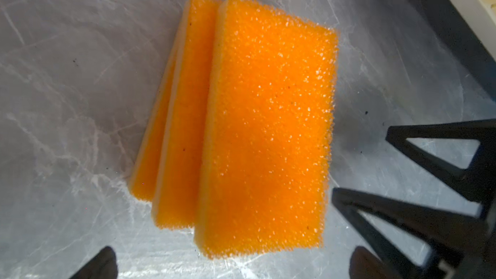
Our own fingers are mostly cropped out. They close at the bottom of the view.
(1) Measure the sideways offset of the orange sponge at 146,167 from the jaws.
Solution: Left: 1.9 inches
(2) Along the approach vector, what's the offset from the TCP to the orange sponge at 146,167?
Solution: 2.0 inches
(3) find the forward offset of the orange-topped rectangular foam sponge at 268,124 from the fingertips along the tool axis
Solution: 1.9 inches
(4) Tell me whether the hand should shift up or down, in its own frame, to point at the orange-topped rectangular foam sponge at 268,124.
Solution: Up
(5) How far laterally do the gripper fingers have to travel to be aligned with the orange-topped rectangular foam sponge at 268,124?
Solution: Right: 0.7 inches
